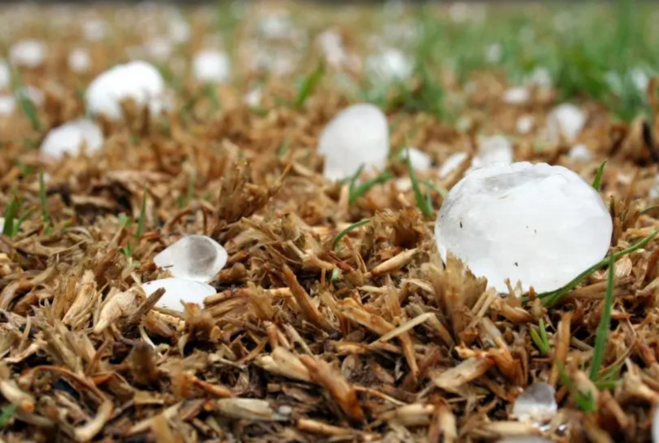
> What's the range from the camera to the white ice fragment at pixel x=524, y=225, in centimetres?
26.8 centimetres
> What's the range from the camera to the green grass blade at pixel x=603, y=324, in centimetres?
25.0 centimetres
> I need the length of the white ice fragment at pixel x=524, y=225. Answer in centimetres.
4.1 centimetres
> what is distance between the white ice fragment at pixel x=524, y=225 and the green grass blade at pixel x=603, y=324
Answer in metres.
0.032 metres
